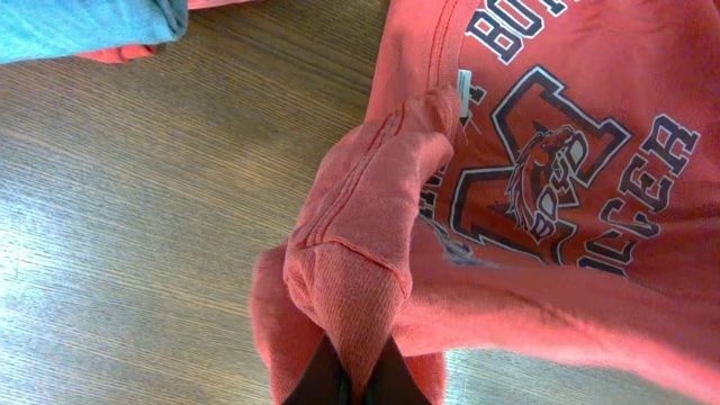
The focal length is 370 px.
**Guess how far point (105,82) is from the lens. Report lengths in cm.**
22.3 cm.

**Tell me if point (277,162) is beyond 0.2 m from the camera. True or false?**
True.

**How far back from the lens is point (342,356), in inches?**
2.8 in.

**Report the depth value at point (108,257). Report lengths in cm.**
24.4 cm.

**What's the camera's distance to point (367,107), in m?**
0.252 m.

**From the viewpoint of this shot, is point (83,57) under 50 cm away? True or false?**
True.

